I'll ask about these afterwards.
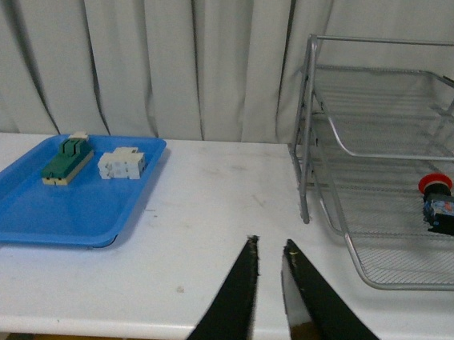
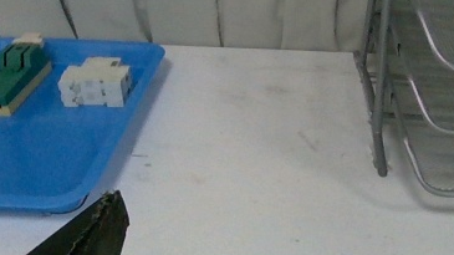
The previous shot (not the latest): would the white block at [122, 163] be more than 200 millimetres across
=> no
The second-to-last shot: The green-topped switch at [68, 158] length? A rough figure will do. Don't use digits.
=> one hundred twenty-one millimetres
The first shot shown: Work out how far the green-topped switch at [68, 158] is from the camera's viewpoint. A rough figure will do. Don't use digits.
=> six hundred nine millimetres
